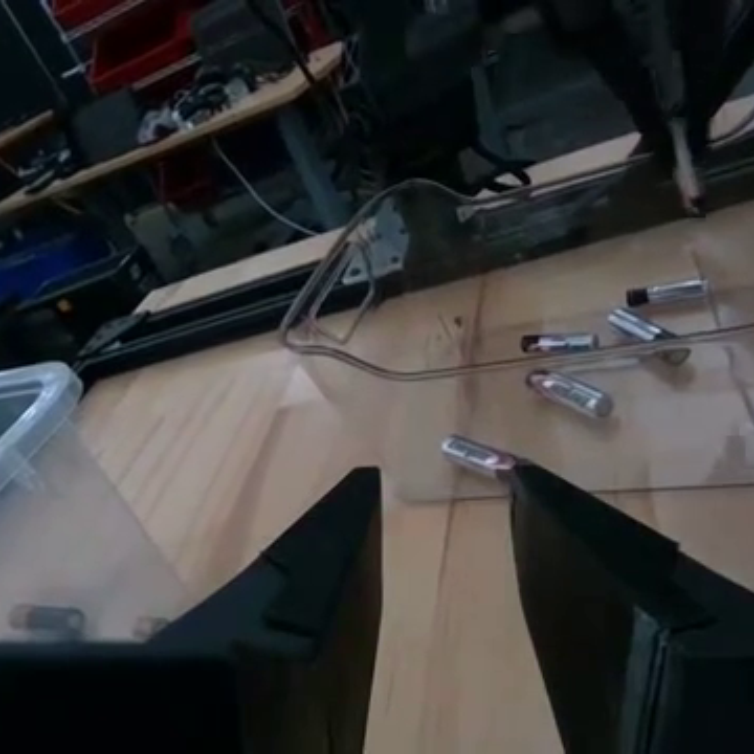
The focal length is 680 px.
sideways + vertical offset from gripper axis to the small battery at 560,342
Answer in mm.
97 mm to the right and 58 mm down
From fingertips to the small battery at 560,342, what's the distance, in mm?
approximately 308 mm
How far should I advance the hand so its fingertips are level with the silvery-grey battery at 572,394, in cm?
approximately 24.0 cm
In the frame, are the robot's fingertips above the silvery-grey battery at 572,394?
no
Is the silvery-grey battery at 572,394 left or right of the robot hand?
right
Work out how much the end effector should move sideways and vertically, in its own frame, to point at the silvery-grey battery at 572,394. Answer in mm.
94 mm to the right and 73 mm down
